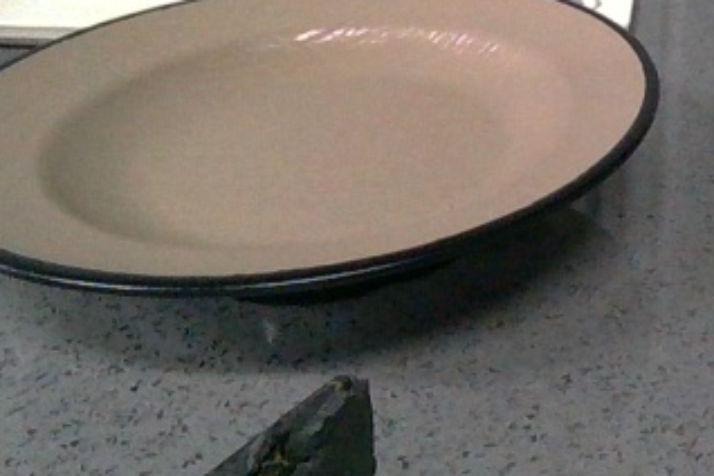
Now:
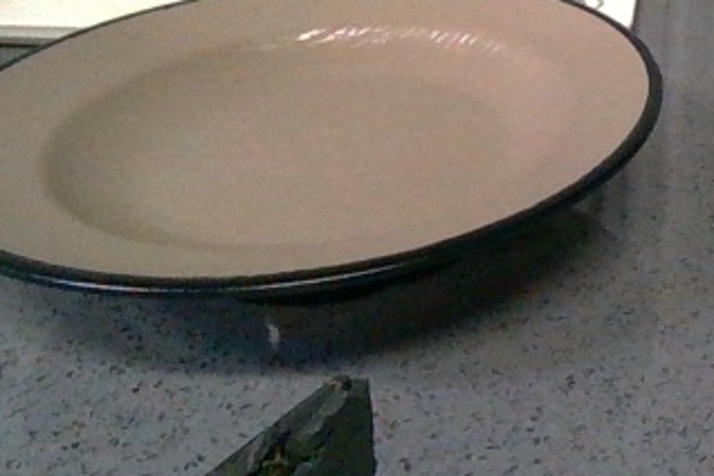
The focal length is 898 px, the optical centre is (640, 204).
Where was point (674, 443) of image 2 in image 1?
[670, 441]
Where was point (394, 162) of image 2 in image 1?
[391, 162]
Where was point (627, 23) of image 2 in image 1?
[624, 23]
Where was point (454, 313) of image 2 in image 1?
[452, 312]
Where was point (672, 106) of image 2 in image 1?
[669, 106]
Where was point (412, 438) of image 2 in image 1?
[409, 436]
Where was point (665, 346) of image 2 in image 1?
[662, 345]
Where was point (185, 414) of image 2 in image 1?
[184, 412]
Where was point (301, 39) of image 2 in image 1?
[299, 39]
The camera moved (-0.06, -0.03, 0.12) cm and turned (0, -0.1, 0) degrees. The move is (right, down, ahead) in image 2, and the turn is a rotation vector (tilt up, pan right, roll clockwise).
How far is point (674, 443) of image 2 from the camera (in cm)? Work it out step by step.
Same point in image 1: (670, 441)
Lens distortion: small
With the camera's turn undone = (670, 441) rotated by (0, 0.1, 0) degrees = (672, 441)
Shift in x = 672 − 674 = -2 px, too small to triangulate
Depth ≈ 22.4 cm
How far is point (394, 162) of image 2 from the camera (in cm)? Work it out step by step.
Same point in image 1: (391, 162)
Lens distortion: small
With the camera's turn undone = (391, 162) rotated by (0, 0.1, 0) degrees = (393, 162)
Shift in x = 393 − 394 = -1 px, too small to triangulate
Depth ≈ 30.8 cm
